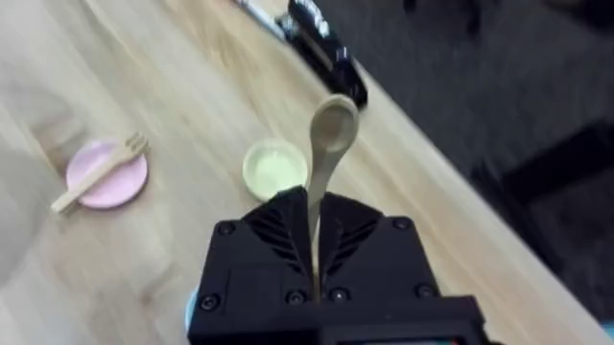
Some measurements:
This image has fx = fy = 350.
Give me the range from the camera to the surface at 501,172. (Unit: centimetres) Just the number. 162.1
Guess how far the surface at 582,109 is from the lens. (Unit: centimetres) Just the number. 192.8
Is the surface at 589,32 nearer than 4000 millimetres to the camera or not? Yes
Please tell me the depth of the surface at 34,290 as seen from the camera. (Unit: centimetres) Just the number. 33.3
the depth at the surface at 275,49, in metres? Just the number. 0.511
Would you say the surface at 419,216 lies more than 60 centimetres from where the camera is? No
